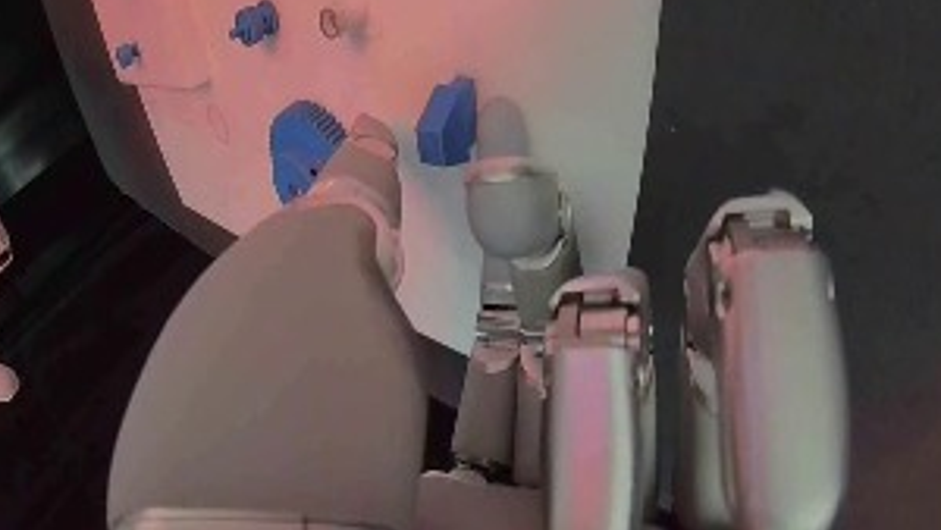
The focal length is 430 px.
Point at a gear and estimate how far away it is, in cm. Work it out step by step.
Pixel: (305, 145)
Edge pixels: (273, 179), (325, 108)
Apparent size = √((325 − 273)² + (179 − 108)²) = 88 px
Physical size ≈ 4.1 cm
Depth = focal length × physical size / apparent size = 430 × 4.1 / 88 = 20.0 cm
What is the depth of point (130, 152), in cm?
40.6
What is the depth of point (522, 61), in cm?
12.6
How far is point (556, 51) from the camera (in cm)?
11.9
